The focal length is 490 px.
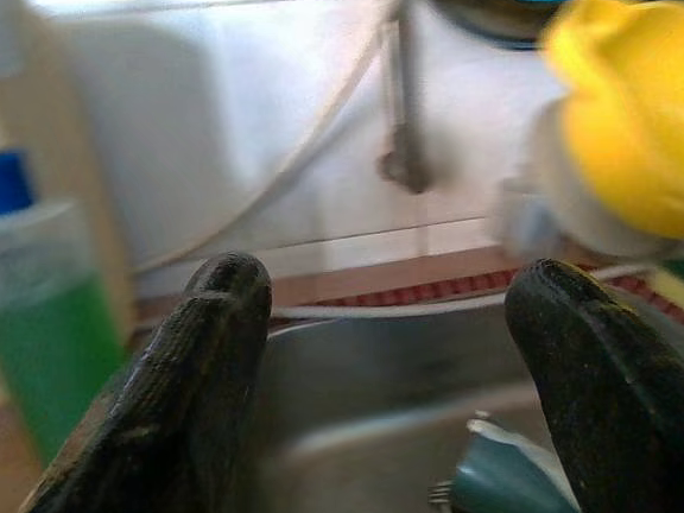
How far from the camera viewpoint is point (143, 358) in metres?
0.066

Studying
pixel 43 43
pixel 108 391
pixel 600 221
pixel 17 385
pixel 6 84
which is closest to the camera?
pixel 108 391

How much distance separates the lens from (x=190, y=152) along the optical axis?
45.5cm

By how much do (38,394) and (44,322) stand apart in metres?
0.040

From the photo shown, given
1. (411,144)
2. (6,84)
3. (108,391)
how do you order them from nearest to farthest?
(108,391) → (6,84) → (411,144)

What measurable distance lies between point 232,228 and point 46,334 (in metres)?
0.268

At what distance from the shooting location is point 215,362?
0.069 meters

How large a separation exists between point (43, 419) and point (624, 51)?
32.2cm

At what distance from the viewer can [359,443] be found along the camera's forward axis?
0.488m

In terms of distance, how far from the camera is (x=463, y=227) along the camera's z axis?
0.533 metres

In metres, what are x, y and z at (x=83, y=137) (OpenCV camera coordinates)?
(-0.208, -0.096, 0.389)

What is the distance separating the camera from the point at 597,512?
7.1 centimetres

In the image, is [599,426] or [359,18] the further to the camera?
[359,18]

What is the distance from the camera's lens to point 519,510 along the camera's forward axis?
1.164 feet

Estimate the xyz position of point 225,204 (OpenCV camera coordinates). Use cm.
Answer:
(-11.5, -5.2, 47.9)

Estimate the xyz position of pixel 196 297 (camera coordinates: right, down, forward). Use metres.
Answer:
(-0.024, 0.007, 0.079)

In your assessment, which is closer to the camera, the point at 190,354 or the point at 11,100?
the point at 190,354

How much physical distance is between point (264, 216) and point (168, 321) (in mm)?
424

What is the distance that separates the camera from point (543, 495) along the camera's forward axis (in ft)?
1.164

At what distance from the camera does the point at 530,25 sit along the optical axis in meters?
0.414

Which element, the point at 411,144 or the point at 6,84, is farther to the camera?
the point at 411,144

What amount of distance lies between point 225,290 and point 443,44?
1.445 ft

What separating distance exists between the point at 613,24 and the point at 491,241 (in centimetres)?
35.0
